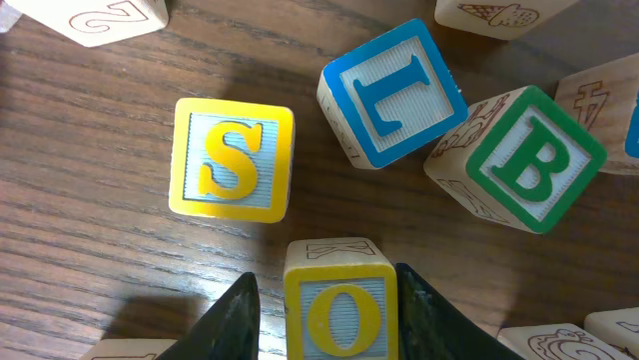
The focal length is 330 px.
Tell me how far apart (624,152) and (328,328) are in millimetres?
93

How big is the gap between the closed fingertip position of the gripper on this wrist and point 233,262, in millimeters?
35

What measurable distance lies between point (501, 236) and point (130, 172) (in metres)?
0.134

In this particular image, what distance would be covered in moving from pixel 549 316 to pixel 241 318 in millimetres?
115

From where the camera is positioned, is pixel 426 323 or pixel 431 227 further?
pixel 431 227

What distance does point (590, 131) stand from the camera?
0.097 meters

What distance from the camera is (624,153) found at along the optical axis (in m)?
0.088

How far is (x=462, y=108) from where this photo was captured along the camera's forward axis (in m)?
0.084

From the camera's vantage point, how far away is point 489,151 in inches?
3.36

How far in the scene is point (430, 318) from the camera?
6.5 cm

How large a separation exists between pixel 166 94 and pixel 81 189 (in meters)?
0.044

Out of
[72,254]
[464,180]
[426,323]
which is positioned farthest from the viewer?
[72,254]

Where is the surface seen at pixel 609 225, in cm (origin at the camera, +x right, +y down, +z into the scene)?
(10.9, 1.8, 12.0)

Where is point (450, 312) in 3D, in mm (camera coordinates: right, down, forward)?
(27, 27, 66)

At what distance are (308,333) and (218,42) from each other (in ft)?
0.314

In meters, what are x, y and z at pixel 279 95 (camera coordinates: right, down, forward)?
(-0.013, -0.029, 0.112)

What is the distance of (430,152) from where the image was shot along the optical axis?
0.378 ft

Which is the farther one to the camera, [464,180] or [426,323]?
[464,180]

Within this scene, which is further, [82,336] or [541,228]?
[82,336]

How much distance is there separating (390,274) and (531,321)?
7.7 cm

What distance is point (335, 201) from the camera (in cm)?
11.4

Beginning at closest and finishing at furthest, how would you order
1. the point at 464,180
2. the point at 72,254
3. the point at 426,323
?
the point at 426,323 < the point at 464,180 < the point at 72,254

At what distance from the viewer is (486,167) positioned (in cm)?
8.5

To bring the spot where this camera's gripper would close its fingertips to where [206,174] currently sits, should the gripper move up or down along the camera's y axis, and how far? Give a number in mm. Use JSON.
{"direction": "up", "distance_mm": 36}

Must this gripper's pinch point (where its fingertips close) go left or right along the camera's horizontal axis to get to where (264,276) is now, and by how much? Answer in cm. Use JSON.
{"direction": "left", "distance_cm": 1.8}

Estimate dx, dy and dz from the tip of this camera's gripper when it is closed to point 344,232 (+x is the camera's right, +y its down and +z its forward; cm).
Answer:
(1.0, -1.6, 2.0)

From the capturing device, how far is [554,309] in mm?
120
